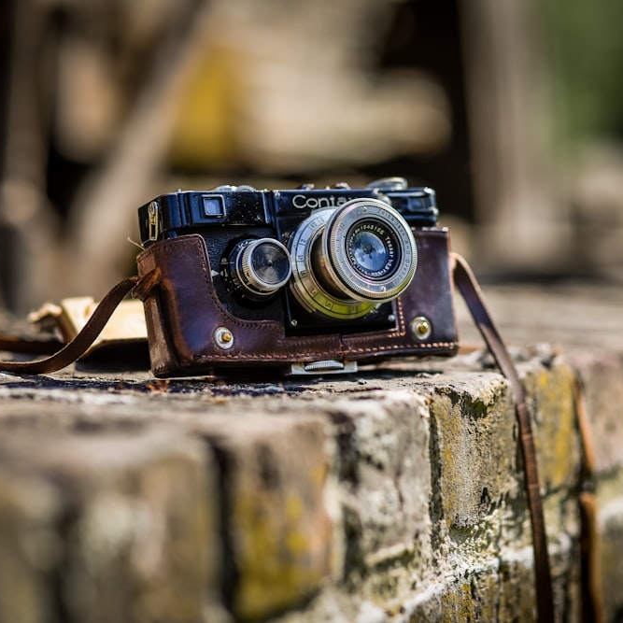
[request] Can I get the width of the camera lens at pixel <352, 258> in millimeters?
[reply] I'd estimate 47mm.
[request] I need the length of the brown leather camera case at pixel <268, 340>. Report lengths in millimeters.
[reply] 132mm.
[request] Give an estimate of the overall length of the vintage camera at pixel <294, 278>. Report lengths in millimeters.
[reply] Probably 133mm.
[request] How far away does the brown leather camera case at pixel <268, 340> sit from the point where this was shot in millimeters?
[reply] 640mm.
